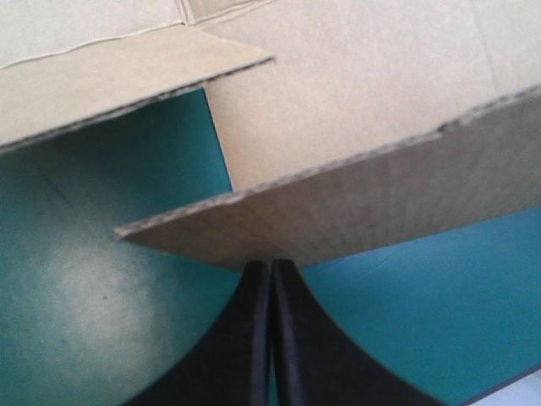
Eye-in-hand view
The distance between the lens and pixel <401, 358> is 169 mm.
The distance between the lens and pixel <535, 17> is 169 mm.
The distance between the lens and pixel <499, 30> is 169 mm.
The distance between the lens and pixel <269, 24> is 167 mm.
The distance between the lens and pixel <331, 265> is 169 mm.
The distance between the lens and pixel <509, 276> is 170 mm.
